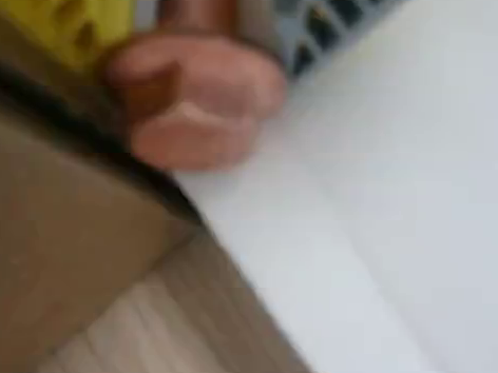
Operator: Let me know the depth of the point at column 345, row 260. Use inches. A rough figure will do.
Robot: around 4in
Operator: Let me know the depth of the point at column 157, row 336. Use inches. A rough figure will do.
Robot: around 5in
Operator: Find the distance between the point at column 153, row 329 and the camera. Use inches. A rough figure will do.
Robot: around 5in
